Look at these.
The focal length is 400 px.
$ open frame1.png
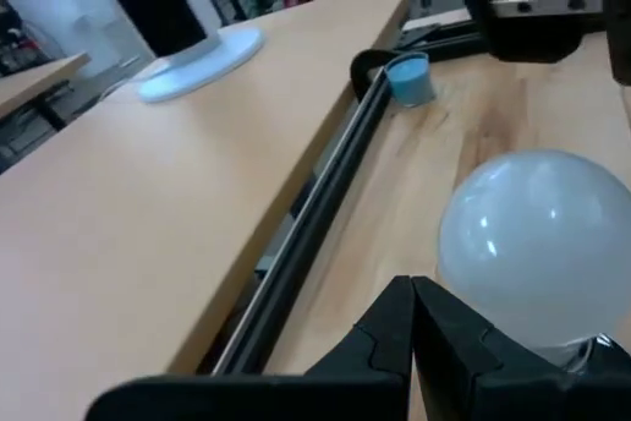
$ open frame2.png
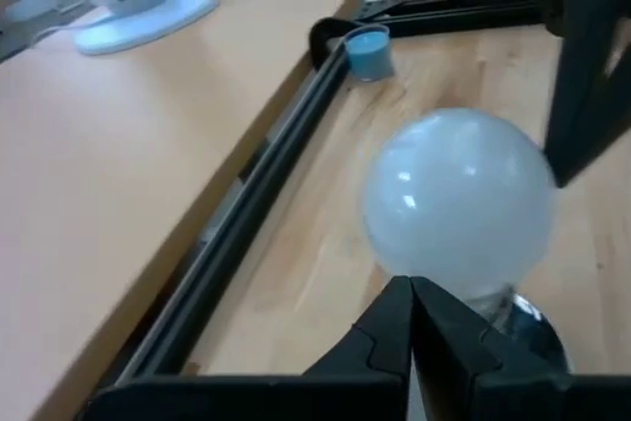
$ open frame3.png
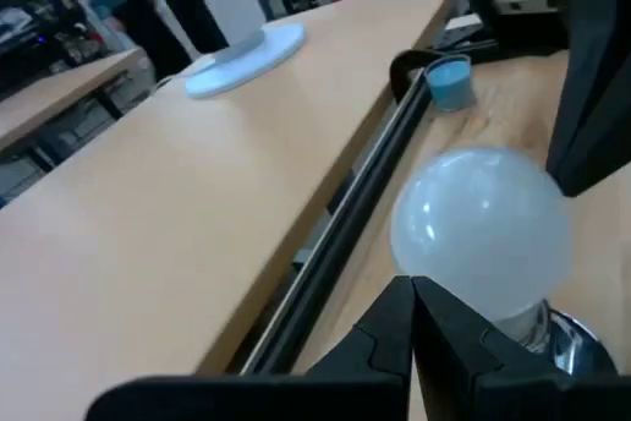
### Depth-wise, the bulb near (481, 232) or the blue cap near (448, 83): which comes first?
The bulb.

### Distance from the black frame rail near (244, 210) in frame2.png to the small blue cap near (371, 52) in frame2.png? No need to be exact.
23 cm.

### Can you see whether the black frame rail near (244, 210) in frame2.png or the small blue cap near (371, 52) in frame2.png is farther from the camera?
The small blue cap.

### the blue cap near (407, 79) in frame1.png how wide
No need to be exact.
5 cm.

